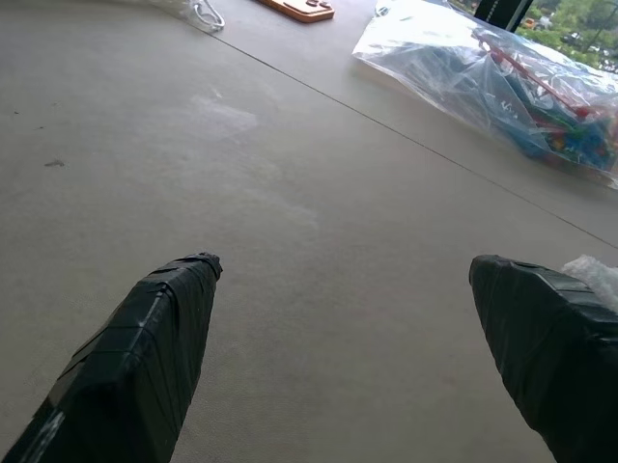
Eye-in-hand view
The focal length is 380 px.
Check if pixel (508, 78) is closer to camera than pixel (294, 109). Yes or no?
No
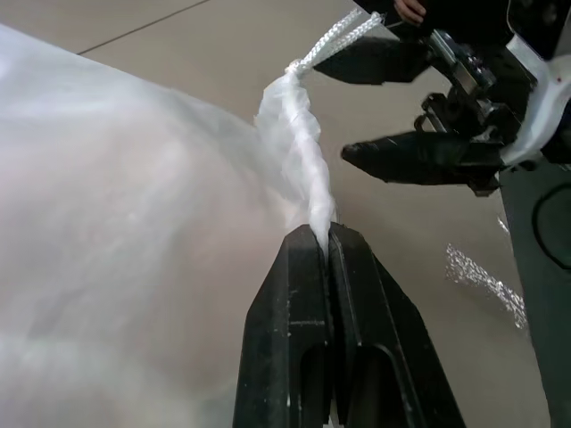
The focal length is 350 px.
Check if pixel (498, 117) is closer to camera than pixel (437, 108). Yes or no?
Yes
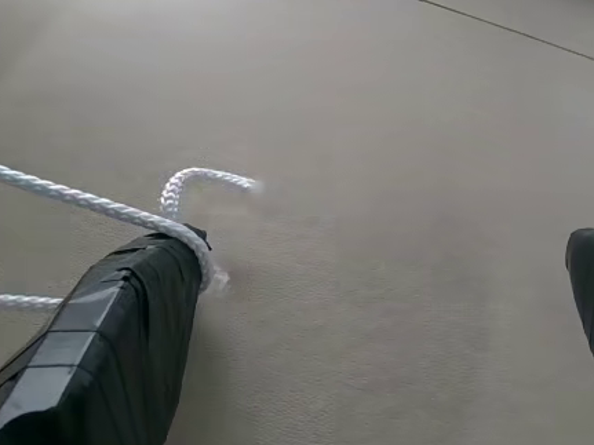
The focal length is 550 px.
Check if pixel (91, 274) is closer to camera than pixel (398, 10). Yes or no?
Yes
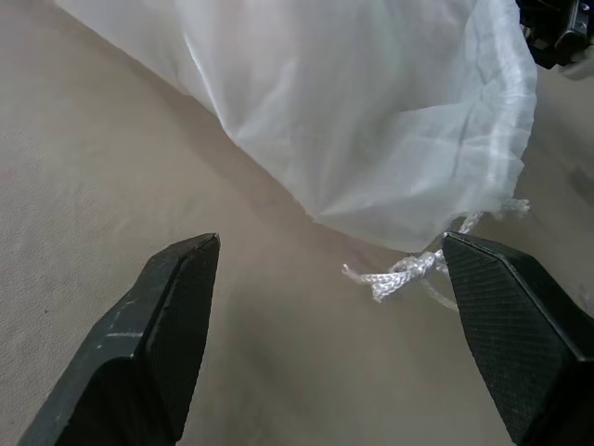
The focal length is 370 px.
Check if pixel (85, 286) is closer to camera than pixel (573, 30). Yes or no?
Yes
